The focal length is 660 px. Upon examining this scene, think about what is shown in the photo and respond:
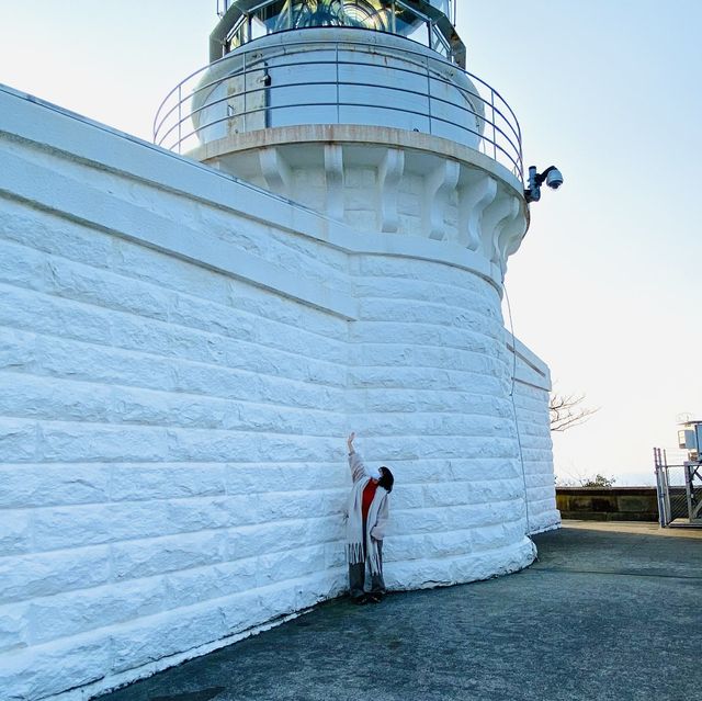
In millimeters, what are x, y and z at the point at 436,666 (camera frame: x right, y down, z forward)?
(582, 2161, 4504)

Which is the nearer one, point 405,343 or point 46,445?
point 46,445

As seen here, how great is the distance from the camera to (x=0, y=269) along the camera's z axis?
4.01 metres

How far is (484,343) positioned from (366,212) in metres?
2.23

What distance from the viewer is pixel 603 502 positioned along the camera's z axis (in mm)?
16562

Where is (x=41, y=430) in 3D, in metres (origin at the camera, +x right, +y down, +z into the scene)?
(-1.93, 0.50, 4.09)

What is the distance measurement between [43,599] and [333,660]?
200cm

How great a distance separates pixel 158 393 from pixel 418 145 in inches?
170

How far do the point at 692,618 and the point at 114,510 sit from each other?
4.82 metres

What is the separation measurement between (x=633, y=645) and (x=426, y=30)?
8.47 meters

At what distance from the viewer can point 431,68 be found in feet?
29.9

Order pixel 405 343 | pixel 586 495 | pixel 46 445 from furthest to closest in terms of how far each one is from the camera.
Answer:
pixel 586 495, pixel 405 343, pixel 46 445

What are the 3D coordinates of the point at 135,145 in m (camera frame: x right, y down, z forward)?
(-1.64, -1.56, 5.02)

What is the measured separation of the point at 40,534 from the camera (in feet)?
13.1

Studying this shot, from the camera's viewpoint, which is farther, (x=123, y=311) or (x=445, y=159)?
(x=445, y=159)

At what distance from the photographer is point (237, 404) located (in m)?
5.64

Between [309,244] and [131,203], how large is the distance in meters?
2.31

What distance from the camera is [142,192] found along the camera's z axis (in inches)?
201

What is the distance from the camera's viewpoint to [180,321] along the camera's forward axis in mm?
5211

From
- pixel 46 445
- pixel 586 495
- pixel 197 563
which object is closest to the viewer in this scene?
pixel 46 445

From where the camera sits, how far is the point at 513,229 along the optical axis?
9.49 m

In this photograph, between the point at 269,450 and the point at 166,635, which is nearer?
the point at 166,635

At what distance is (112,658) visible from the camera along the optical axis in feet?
14.0
